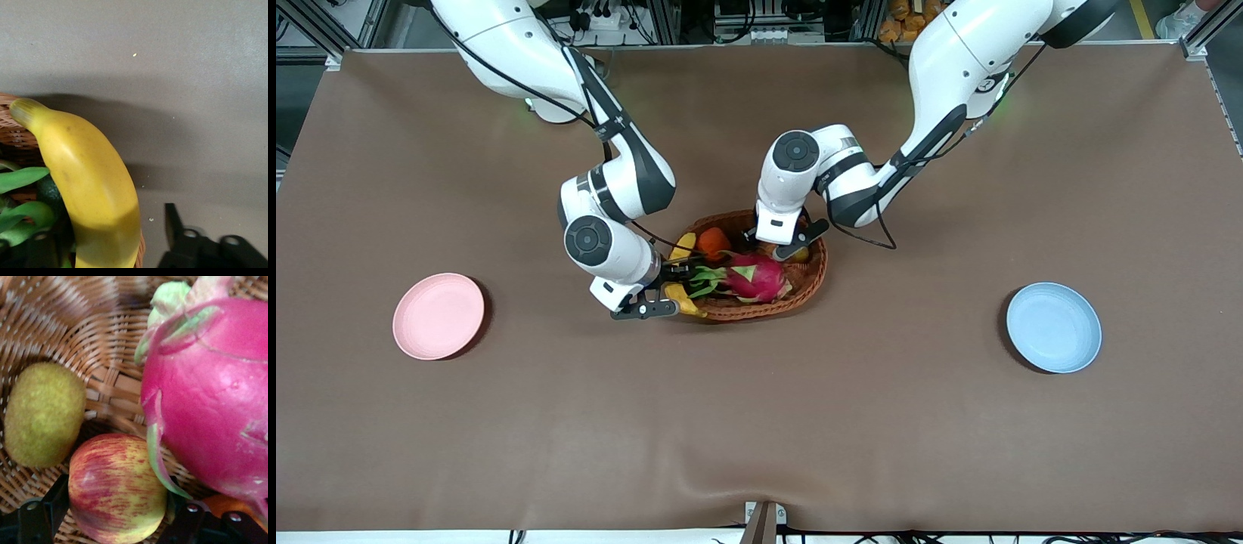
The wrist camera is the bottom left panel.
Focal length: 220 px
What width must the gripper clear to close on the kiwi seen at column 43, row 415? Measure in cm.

Around 4.4 centimeters across.

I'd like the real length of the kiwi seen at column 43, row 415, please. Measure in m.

Estimated 0.065 meters.

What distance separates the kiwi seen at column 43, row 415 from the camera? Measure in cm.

About 12.1 centimeters from the camera.

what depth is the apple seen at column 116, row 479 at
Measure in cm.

Around 12.2 centimeters.

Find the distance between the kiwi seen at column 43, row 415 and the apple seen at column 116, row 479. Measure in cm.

That's roughly 5.5 centimeters.

